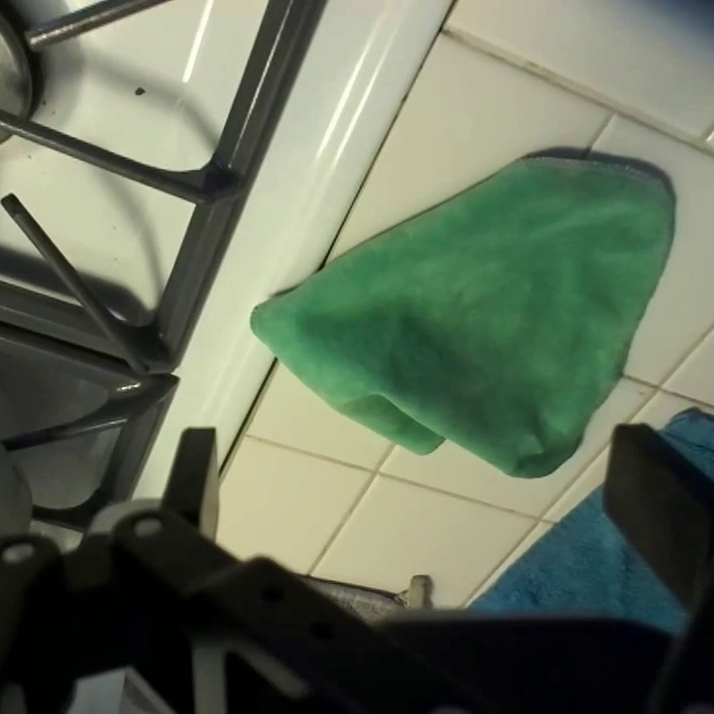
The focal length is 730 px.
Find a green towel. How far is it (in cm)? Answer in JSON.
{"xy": [454, 333], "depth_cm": 34.8}
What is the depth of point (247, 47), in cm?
29.8
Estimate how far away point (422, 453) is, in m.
0.398
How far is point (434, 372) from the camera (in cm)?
35.1
